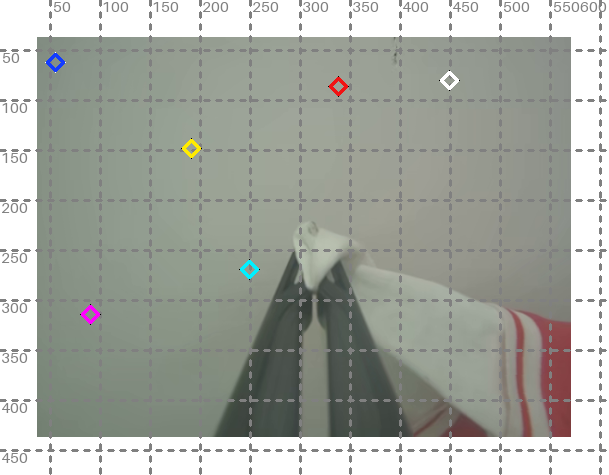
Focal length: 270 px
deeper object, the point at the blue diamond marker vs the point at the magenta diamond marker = The point at the magenta diamond marker.
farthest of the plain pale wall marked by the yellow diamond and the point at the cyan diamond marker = The point at the cyan diamond marker.
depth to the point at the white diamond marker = 30.9 cm.
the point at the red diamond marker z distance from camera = 30.7 cm.
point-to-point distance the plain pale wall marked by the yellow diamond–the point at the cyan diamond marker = 16.4 cm.
